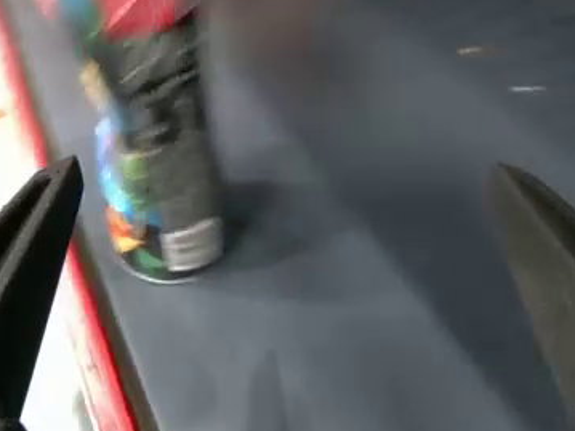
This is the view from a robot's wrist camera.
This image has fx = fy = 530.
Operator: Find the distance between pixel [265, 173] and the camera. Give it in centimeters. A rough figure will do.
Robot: The depth is 32cm.
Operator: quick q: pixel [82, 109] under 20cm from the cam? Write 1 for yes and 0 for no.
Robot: 0
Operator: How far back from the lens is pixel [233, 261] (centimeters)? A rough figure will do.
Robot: Looks like 28cm.
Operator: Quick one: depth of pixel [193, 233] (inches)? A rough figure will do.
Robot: Around 10in.
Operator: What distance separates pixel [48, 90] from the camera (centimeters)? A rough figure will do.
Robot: The depth is 36cm.
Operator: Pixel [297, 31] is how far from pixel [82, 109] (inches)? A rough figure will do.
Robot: Roughly 7in.
